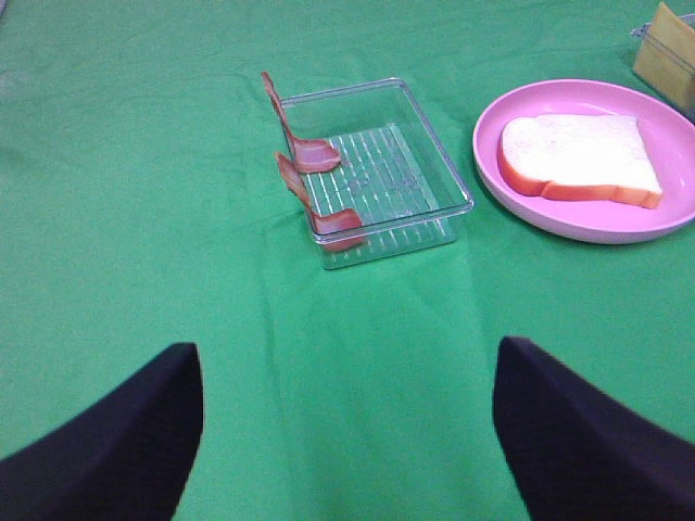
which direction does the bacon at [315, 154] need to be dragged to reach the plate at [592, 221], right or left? right
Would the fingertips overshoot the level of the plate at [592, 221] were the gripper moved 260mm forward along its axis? nope
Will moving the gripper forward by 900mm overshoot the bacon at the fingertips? yep
